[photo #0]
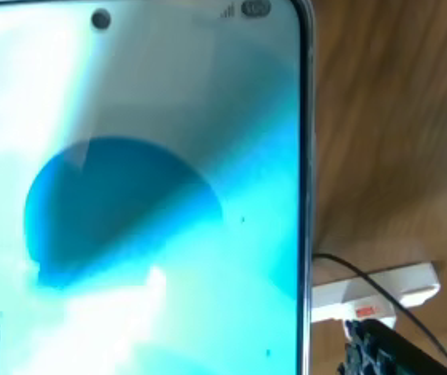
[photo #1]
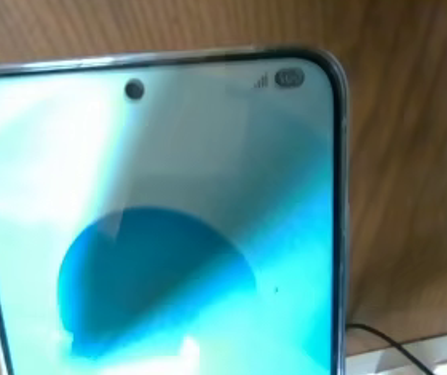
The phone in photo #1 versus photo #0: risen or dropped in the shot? dropped
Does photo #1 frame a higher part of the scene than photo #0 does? yes
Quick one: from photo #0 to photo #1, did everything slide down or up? down
